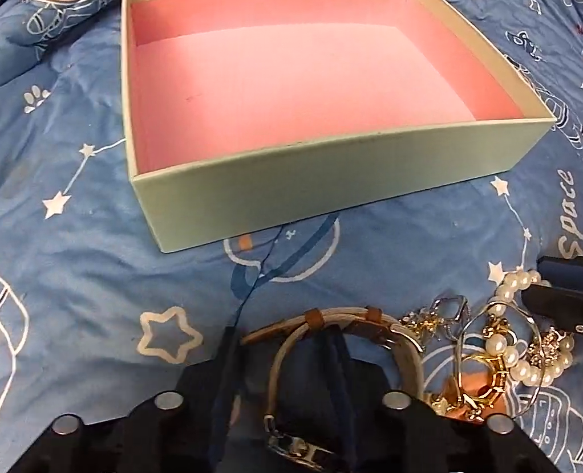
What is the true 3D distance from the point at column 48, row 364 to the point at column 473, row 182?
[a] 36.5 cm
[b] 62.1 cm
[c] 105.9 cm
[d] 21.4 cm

[d] 21.4 cm

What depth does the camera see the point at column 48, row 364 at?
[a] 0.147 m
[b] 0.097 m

[b] 0.097 m

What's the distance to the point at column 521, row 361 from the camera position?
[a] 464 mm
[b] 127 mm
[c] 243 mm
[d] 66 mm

[b] 127 mm

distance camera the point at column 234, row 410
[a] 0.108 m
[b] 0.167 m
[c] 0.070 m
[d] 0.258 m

[a] 0.108 m

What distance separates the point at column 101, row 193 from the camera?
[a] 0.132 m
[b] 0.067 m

[a] 0.132 m

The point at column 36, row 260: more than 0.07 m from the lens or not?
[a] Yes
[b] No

[a] Yes

